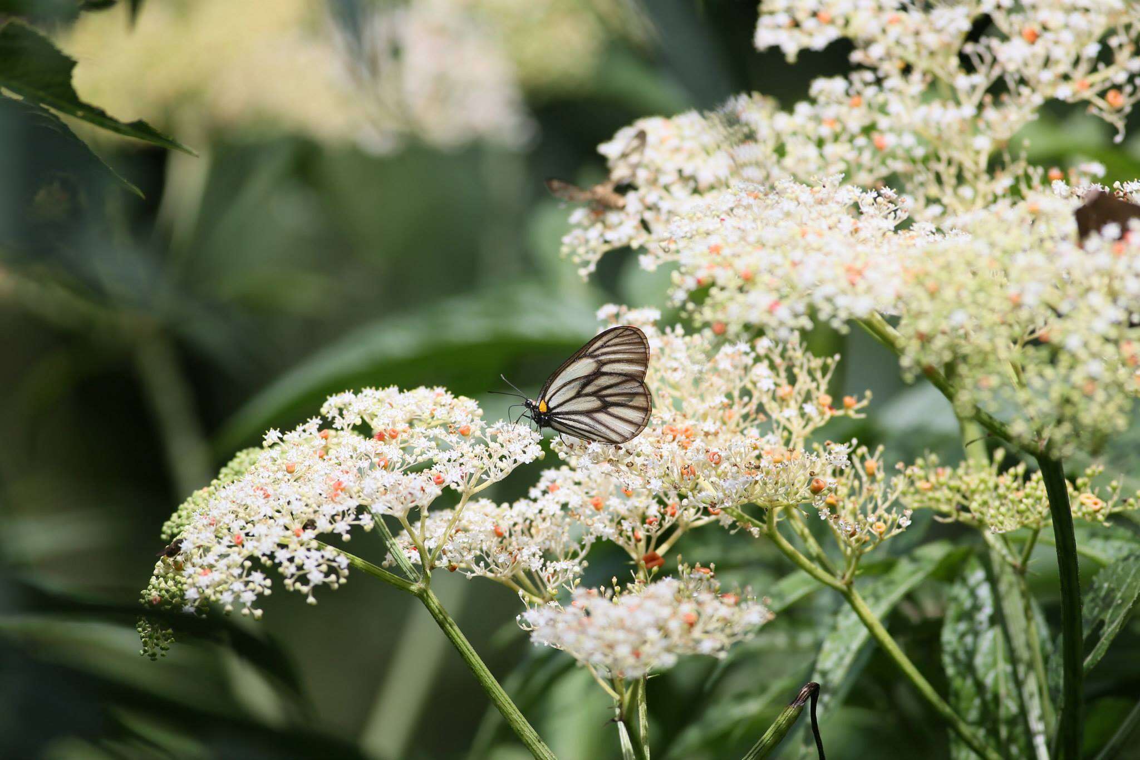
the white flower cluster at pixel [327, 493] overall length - 11.5 cm
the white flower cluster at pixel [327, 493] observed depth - 34.6 cm
